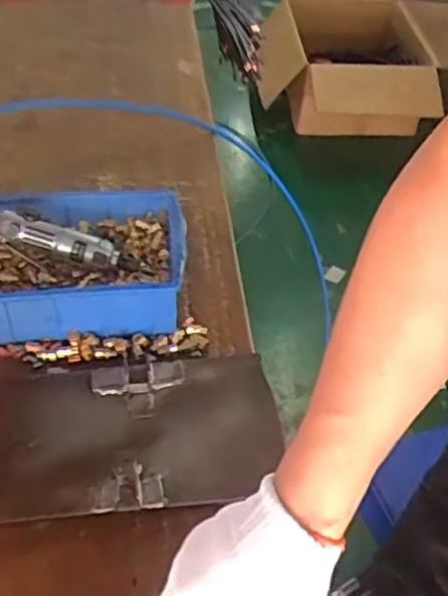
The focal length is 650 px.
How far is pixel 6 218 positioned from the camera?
0.807 metres

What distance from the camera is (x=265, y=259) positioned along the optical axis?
2.167 metres

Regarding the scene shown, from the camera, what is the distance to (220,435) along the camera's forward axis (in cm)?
67.6

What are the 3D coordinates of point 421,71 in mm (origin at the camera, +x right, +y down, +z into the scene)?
(761, -876, 2557)

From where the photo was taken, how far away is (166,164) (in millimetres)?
1171

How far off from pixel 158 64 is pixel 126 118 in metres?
0.367

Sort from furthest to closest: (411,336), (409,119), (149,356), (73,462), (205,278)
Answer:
(409,119) > (205,278) > (149,356) > (73,462) > (411,336)

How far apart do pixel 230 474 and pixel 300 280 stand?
157.7 cm

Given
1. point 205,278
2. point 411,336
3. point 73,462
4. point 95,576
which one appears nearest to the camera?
point 411,336

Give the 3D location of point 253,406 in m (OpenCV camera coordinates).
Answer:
(0.031, 0.117, 0.702)

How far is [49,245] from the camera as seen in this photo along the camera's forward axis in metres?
0.807

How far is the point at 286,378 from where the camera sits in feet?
5.481

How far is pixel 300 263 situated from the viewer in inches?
86.45

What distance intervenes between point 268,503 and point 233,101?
2.203m

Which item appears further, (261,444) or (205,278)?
(205,278)

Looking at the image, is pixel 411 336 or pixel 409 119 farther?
pixel 409 119

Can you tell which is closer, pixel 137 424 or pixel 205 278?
pixel 137 424

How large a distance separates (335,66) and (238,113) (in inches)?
18.85

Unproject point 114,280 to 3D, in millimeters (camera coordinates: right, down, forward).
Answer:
(-139, -23, 828)

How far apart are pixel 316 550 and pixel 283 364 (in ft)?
4.594

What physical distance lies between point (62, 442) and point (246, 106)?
2057 mm

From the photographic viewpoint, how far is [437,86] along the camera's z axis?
99.44 inches

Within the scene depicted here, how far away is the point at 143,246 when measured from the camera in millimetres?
847
